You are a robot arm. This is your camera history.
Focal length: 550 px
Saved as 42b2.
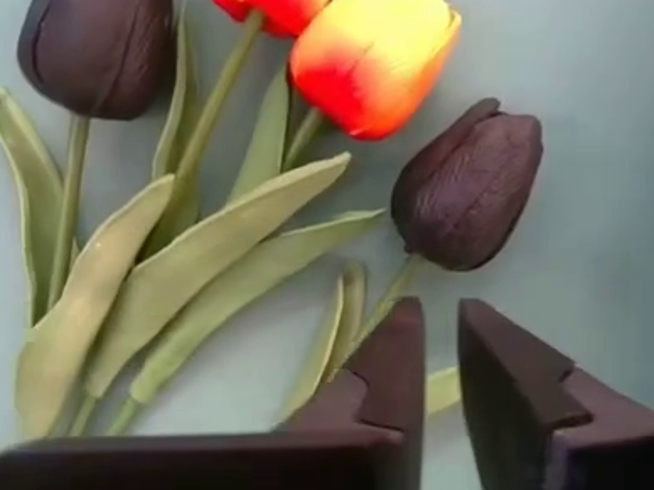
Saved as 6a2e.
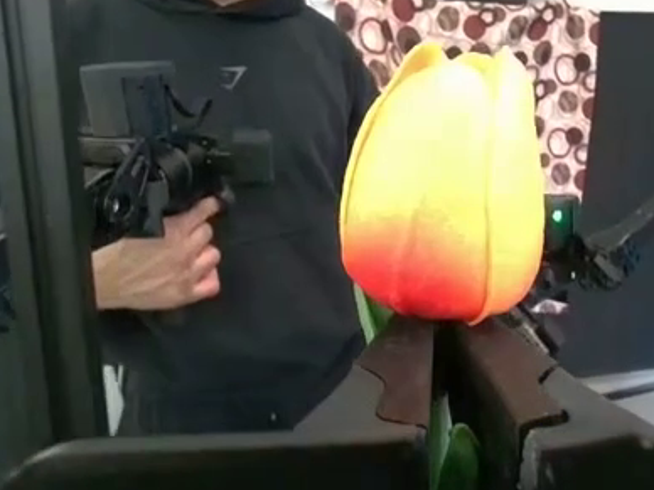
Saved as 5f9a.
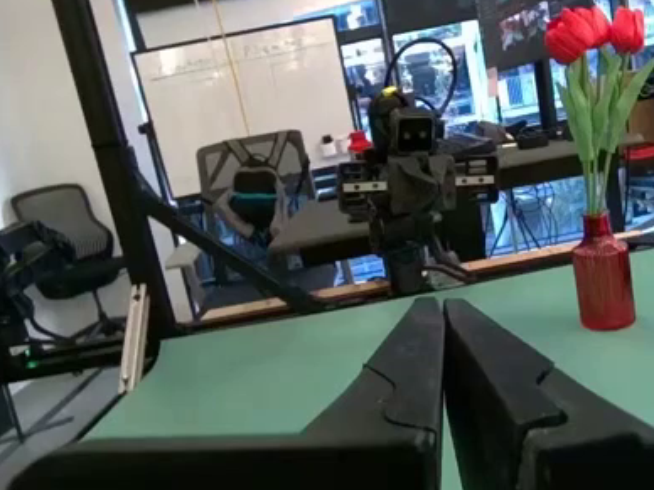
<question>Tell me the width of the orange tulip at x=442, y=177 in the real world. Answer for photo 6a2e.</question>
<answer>roughly 3.6 cm</answer>
